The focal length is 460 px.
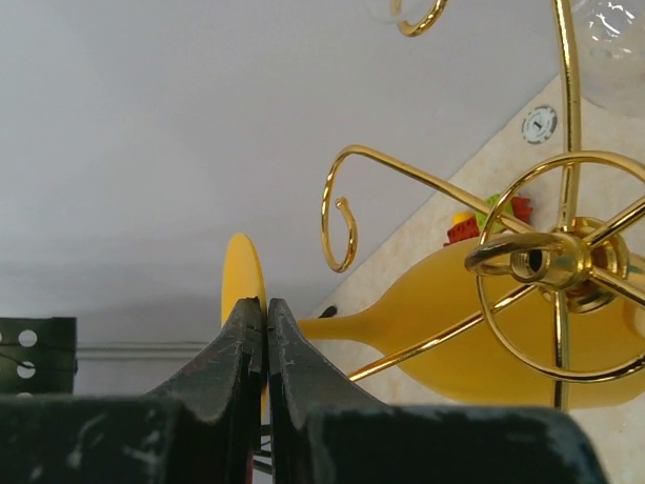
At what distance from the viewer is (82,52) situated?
378 millimetres

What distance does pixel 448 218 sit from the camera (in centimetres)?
62.2

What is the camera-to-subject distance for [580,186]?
1.562ft

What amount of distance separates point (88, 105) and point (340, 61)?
250 mm

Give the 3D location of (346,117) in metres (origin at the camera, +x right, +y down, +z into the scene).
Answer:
(0.025, -0.137, 0.505)

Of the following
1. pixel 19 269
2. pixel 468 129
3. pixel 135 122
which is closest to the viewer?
pixel 135 122

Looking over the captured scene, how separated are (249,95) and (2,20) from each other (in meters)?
0.22

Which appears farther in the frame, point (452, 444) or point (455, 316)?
point (455, 316)

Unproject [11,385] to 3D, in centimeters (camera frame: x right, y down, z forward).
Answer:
(-41.4, 19.1, 56.1)

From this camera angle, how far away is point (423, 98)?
1.643 ft

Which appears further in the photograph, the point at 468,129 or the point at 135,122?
the point at 468,129

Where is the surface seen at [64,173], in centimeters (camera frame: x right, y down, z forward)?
(-29.6, -7.9, 49.3)

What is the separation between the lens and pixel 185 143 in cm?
49.4

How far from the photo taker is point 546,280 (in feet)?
0.40

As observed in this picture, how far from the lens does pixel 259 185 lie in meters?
0.58

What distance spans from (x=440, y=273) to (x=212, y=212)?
1.539ft

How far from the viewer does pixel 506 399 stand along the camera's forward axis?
0.596ft

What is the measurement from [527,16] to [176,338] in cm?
83.0

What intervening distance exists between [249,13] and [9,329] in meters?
0.50

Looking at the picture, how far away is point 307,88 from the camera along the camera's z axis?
46.3 cm

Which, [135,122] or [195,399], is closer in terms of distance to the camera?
[195,399]

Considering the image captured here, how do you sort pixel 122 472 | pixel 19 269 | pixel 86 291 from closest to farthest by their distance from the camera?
pixel 122 472 → pixel 19 269 → pixel 86 291

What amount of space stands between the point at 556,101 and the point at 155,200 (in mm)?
471
